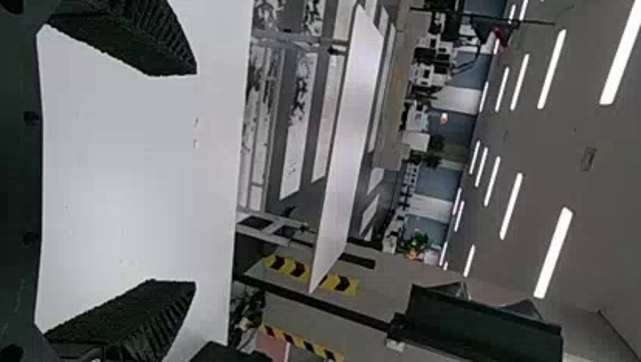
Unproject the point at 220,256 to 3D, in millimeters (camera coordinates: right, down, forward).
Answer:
(-206, 155, 695)

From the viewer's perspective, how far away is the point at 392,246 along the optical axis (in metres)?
8.996

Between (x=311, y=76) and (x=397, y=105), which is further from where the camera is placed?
(x=397, y=105)

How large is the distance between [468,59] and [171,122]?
39.243 ft

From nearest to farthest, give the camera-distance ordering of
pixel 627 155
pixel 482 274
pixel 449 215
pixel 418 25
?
pixel 627 155, pixel 418 25, pixel 482 274, pixel 449 215

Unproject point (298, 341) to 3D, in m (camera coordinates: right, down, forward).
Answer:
(-0.182, 1.309, 2.744)

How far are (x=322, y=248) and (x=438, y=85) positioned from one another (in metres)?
8.244

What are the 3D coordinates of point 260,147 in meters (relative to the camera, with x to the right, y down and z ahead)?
(-0.400, -0.225, 2.264)

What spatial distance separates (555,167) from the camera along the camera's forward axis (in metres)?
4.288

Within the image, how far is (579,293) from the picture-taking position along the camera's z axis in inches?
119.96

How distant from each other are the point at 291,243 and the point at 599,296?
2769 millimetres

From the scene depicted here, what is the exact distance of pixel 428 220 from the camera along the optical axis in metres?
12.139

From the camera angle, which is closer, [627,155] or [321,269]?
[321,269]

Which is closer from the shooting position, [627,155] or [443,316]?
[443,316]

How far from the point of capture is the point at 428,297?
5.693ft

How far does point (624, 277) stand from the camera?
2514 mm

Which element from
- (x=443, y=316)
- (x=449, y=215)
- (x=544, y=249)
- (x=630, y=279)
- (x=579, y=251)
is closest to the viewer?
(x=443, y=316)

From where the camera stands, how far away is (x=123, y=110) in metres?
0.410

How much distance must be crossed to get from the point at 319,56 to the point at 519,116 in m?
5.450

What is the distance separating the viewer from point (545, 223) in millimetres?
4173

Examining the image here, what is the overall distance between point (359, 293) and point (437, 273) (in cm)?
77.2

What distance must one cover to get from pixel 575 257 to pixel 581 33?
316.4 centimetres

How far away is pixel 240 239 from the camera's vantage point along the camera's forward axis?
230.8cm
